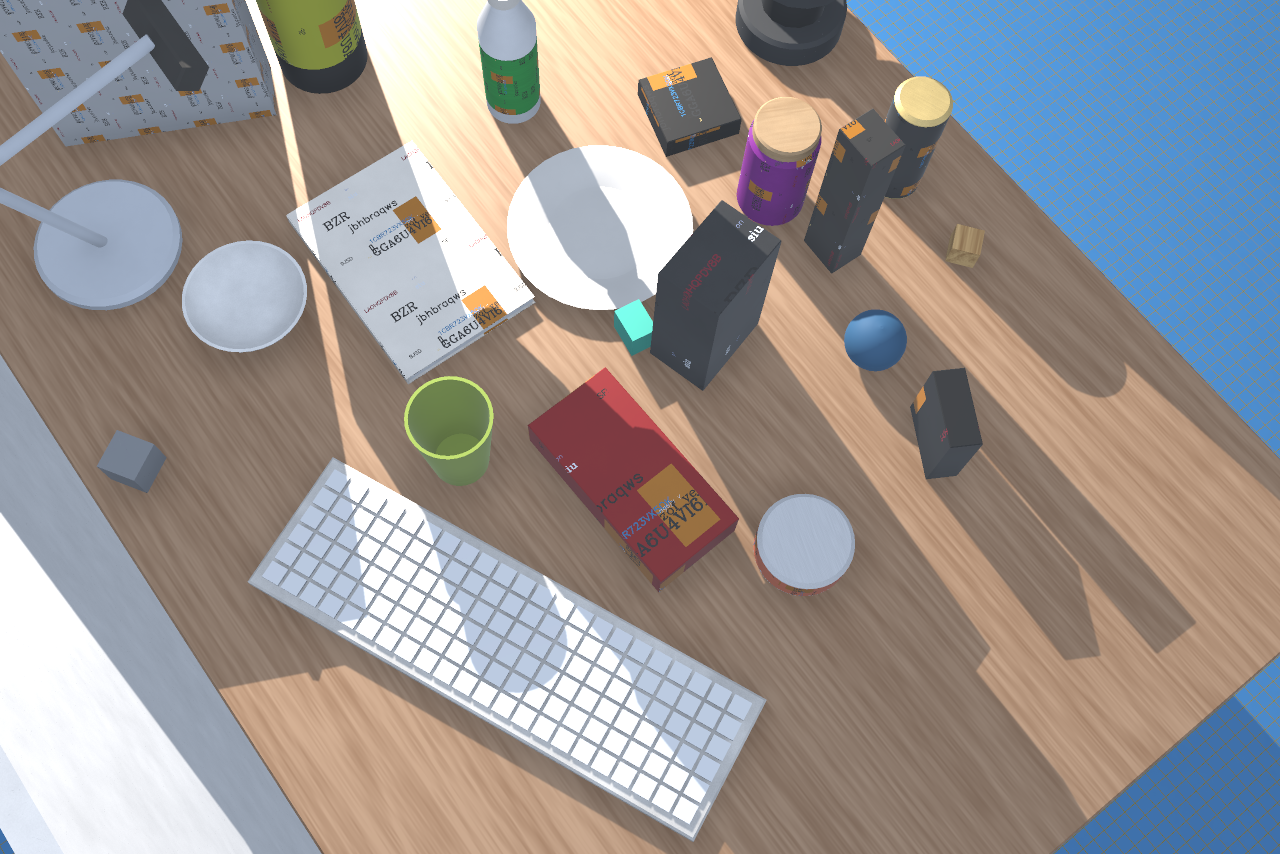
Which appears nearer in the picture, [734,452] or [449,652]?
[449,652]

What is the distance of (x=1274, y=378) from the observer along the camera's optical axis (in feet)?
7.08

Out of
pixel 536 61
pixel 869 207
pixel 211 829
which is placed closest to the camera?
pixel 211 829

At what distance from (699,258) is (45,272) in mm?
612

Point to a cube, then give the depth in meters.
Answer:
[965, 245], 1.236 meters

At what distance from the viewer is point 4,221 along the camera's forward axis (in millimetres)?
1240

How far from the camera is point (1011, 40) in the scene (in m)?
2.37

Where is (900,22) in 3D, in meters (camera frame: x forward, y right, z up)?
(2.379, 0.475, 0.737)

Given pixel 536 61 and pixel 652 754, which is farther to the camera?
pixel 536 61

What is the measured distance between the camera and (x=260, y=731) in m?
1.08

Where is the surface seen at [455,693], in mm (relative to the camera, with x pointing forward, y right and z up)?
(1087, -154, -222)

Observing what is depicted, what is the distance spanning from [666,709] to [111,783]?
43.6 centimetres

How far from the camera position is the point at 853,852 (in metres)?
1.07

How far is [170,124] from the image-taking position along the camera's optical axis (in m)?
1.27

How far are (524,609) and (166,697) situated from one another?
36.1 centimetres

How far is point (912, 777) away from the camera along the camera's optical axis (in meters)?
1.09

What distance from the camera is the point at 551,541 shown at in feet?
3.77

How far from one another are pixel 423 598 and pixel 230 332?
0.32m
